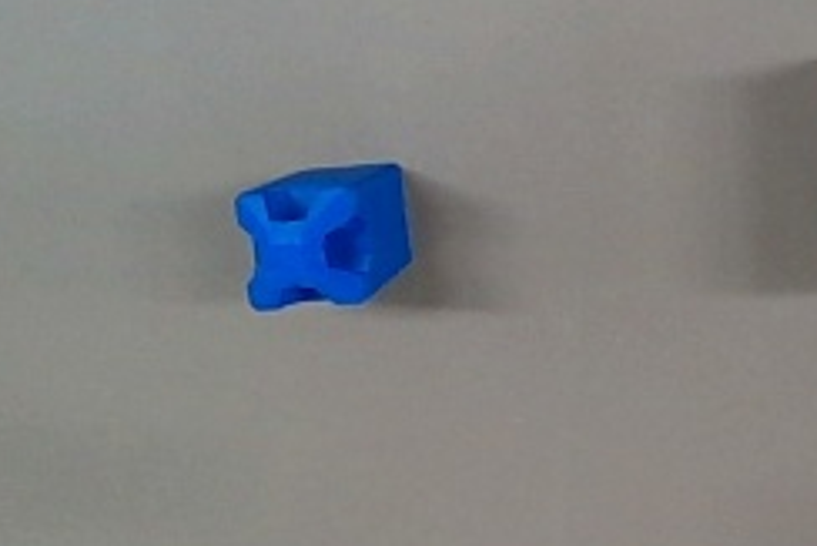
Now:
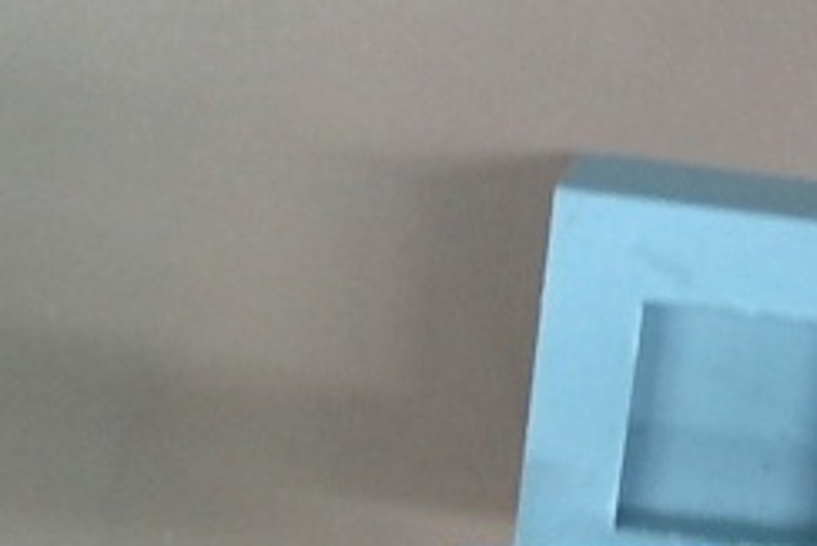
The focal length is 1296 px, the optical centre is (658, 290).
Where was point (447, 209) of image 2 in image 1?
[763, 104]
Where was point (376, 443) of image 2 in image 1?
[740, 257]
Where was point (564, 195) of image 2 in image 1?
out of view
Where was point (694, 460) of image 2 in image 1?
out of view
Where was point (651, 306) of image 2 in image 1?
out of view
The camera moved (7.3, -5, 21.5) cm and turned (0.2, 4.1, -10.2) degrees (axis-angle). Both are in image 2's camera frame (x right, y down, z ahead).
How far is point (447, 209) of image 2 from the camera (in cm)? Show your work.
Same point in image 1: (763, 104)
Lens distortion: small
With the camera's turn undone = (763, 104) rotated by (-0.2, -4.1, 10.2) degrees = (701, 123)
Parallax in x = 701 - 447 = 254 px
Pixels from centre = 701 - 658 = 43 px
Depth = (focal length * move right - pixels from centre * move ahead) / parallax = (1296 * 7.3 - 43 * 21.5) / 254 = (9460.8 - 924.5) / 254 = 8536.3 / 254 = 33.6 cm
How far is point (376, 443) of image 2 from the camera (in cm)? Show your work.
Same point in image 1: (740, 257)
Lens distortion: small
With the camera's turn undone = (740, 257) rotated by (-0.2, -4.1, 10.2) degrees = (652, 268)
Parallax in x = 652 - 376 = 276 px
Pixels from centre = 652 - 658 = -6 px
Depth = (focal length * move right - pixels from centre * move ahead) / parallax = (1296 * 7.3 - (-6) * 21.5) / 276 = (9460.8 - (-129)) / 276 = 9589.8 / 276 = 34.7 cm
